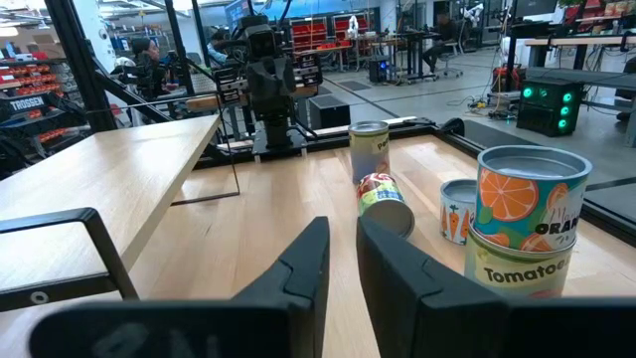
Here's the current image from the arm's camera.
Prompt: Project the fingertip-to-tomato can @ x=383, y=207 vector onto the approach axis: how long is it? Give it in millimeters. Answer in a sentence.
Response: To be level with the tomato can @ x=383, y=207, the gripper must still advance 242 millimetres.

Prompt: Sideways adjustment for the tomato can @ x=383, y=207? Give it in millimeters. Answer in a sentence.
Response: The side-to-side move that centers the gripper on the tomato can @ x=383, y=207 is 64 millimetres to the right.

